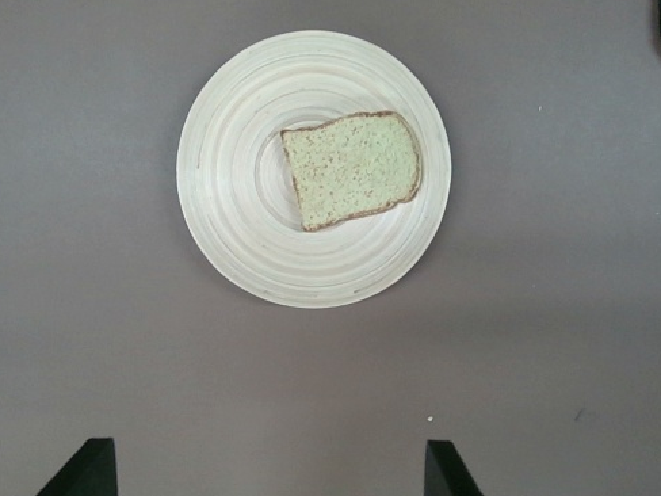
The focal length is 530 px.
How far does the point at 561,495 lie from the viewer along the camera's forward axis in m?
0.68

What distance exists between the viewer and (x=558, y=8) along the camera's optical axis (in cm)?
60.6

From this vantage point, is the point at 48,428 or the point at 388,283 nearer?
the point at 388,283

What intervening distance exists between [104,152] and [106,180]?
0.03m

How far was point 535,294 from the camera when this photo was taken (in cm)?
64.4

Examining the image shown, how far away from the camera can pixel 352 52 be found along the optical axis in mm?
568

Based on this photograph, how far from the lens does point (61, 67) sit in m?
0.59

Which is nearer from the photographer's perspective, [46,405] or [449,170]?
[449,170]

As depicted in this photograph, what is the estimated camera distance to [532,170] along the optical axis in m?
0.63

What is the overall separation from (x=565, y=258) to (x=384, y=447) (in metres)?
0.32

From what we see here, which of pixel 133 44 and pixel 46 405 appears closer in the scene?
pixel 133 44

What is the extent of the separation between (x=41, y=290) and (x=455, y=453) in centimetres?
61.9

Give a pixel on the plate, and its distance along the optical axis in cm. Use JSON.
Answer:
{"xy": [237, 232], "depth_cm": 60.3}

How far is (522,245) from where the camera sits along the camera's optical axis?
2.089 feet

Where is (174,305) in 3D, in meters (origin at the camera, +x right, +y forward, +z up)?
(-0.192, 0.633, -0.071)

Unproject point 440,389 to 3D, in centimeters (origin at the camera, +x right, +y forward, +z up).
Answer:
(13.7, 65.5, -17.7)

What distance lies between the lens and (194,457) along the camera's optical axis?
655 millimetres

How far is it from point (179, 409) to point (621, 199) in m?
0.59
